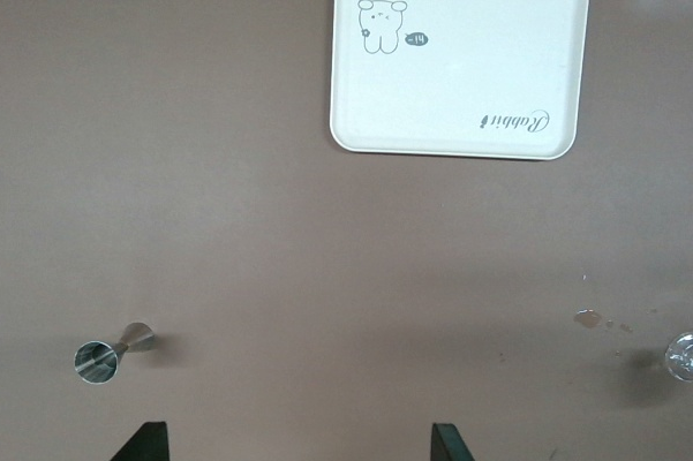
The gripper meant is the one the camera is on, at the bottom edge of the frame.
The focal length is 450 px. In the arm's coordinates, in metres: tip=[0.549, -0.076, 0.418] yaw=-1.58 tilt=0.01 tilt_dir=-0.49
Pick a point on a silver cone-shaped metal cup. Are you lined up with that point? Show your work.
Silver cone-shaped metal cup: pixel (97, 357)
Going straight down, the gripper lands at: (318, 304)
Gap right in the picture ≈ -0.245 m
Gap up in the picture ≈ -0.041 m
Picture right, in the arm's axes = (cos(yaw), sin(yaw)) = (cos(-1.58), sin(-1.58)) = (-0.009, -1.000)
Picture up, in the arm's axes = (-sin(yaw), cos(yaw)) = (1.000, -0.009)
Move = gap right * picture right + gap up * picture up = -0.245 * (-0.009, -1.000) + (-0.041) * (1.000, -0.009) = (-0.039, 0.245) m
New position = tip + move = (0.549, -0.076) + (-0.039, 0.245) = (0.510, 0.169) m
Distance to move = sqrt((-0.039)^2 + 0.245^2) = 0.248 m
Lined up (within 0.02 m)? 0.248 >= 0.02, so no
